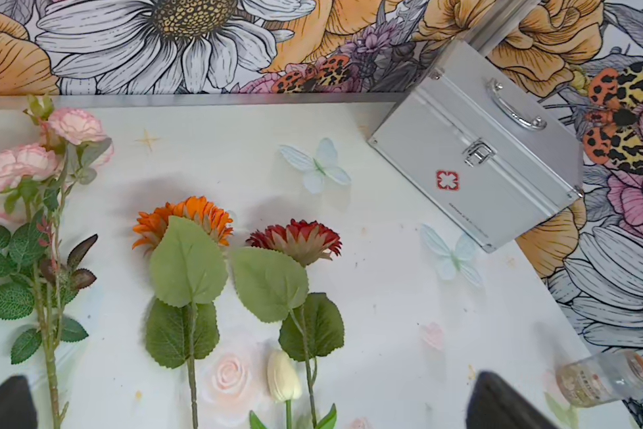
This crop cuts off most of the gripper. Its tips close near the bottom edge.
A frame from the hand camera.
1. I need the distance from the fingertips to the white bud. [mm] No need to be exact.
357 millimetres.
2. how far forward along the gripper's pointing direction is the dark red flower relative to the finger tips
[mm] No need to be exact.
327 millimetres.
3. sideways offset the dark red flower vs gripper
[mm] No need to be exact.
Right 42 millimetres.
